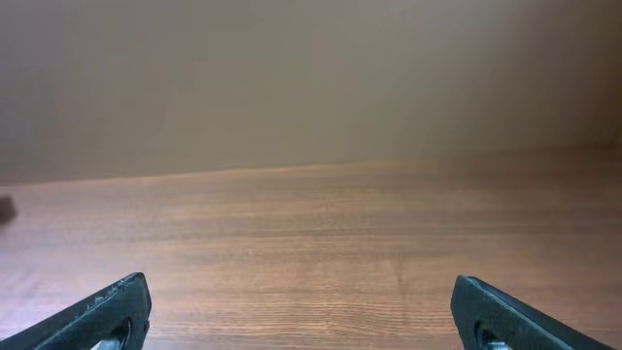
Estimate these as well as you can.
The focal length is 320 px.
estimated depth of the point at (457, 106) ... 56 cm
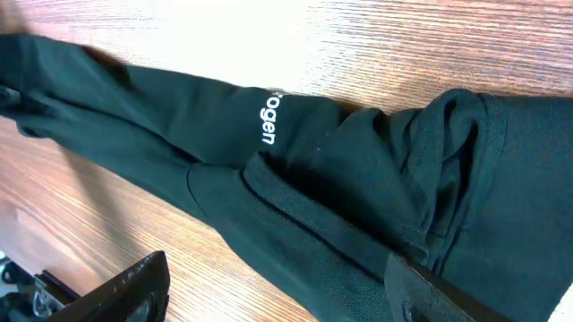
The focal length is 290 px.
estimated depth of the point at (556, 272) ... 16 cm
